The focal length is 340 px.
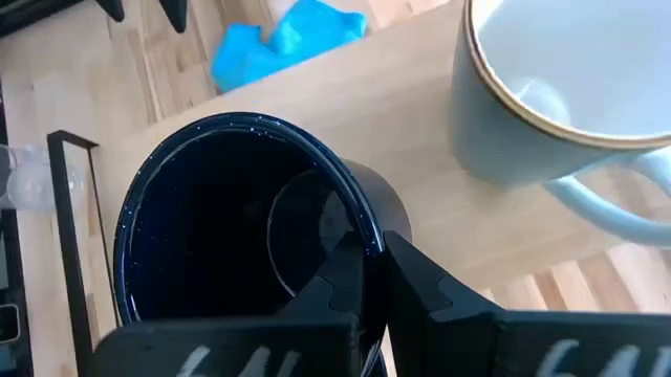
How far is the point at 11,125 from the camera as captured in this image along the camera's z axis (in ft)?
1.57

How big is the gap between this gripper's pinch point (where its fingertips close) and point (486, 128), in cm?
7.2

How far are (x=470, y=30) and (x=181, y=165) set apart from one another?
10.8 centimetres

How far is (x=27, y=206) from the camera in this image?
0.45m

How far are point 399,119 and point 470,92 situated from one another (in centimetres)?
10.8

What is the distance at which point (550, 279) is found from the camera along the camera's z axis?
1.120ft

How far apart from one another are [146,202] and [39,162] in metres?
0.49

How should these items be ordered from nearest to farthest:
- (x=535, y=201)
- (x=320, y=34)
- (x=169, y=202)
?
(x=169, y=202), (x=535, y=201), (x=320, y=34)

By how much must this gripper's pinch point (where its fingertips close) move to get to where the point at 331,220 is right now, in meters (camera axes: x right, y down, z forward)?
(-0.015, -0.004, 0.053)

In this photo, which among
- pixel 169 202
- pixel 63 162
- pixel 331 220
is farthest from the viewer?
pixel 63 162

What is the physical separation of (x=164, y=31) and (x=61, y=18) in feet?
0.59

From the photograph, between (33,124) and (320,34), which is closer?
(320,34)

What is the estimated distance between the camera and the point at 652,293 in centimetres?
32.5

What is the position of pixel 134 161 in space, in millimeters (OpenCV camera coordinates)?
(-163, -22, 267)

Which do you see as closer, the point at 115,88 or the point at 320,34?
the point at 320,34

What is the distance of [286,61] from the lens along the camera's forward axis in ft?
1.29

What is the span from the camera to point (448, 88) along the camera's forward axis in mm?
236

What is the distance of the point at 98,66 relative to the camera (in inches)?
18.64

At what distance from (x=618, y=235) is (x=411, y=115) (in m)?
0.13

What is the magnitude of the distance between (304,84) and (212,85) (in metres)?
0.23

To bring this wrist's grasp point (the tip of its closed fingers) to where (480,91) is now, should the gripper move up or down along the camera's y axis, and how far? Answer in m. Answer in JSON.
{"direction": "up", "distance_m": 0.053}

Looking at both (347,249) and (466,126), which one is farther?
(466,126)

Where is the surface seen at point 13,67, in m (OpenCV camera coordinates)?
(-0.485, -0.181, 0.499)

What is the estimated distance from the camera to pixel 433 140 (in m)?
0.23

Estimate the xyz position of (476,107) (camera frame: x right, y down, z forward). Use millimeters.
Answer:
(53, -32, 132)

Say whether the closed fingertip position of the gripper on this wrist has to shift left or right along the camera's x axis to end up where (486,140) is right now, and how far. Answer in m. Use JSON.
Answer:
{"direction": "right", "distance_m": 0.055}

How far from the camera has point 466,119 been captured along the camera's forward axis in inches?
6.18
